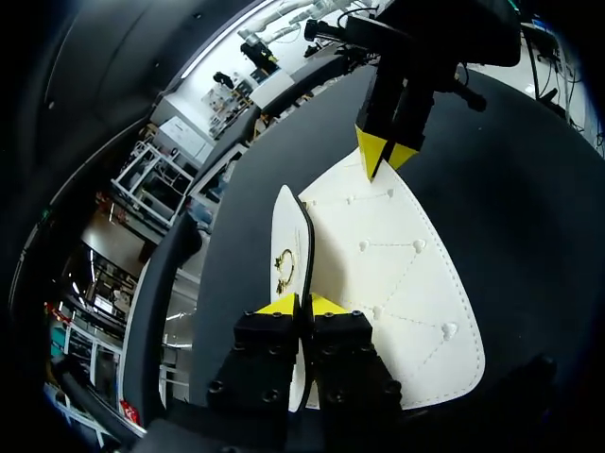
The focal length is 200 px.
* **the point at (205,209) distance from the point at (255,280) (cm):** 345.6
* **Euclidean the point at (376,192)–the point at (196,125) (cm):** 536.2
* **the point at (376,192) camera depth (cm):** 14.3
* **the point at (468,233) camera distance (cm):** 12.6
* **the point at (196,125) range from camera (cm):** 406.5
